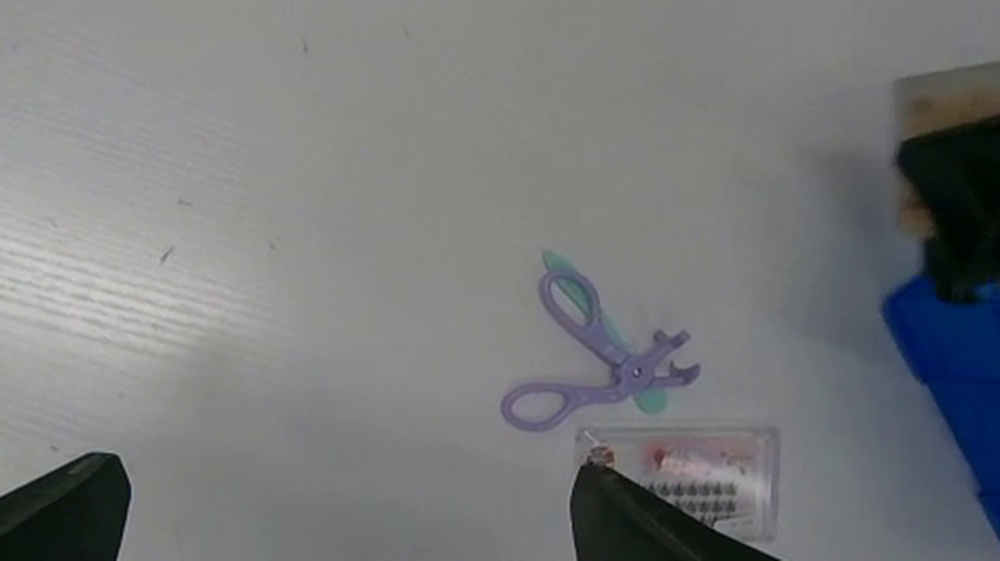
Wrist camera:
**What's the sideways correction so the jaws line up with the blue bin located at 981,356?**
32.0 centimeters to the right, more or less.

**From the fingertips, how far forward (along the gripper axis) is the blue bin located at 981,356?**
That'd be 20.5 centimeters.

